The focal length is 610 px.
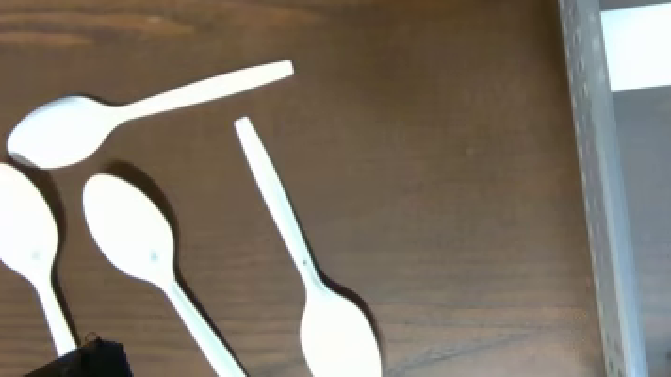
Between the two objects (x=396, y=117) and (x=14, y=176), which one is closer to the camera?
(x=396, y=117)

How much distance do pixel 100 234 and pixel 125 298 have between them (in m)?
0.038

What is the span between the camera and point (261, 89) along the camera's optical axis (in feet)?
1.137

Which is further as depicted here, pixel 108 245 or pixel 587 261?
pixel 108 245

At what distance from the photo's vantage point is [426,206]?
329mm

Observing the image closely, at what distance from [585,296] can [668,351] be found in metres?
0.051

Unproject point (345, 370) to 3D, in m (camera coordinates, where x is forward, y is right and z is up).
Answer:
(0.321, 0.006, -0.093)

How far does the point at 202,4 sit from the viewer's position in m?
0.355

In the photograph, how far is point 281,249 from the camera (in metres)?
0.340

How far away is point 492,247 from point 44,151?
255mm

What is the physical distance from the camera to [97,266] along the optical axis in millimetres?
357

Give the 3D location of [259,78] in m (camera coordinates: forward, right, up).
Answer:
(0.347, -0.041, 0.062)

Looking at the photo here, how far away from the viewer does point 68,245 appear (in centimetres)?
36.0

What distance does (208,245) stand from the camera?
0.347 m

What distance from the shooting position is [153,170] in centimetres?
35.4

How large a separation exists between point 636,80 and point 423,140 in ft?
0.395

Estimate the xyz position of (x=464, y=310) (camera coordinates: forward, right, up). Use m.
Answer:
(0.323, 0.069, -0.064)

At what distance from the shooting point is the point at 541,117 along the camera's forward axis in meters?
0.321

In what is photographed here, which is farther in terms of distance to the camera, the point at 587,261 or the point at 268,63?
the point at 268,63

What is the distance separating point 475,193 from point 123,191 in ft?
0.622

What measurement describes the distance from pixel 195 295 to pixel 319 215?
80mm
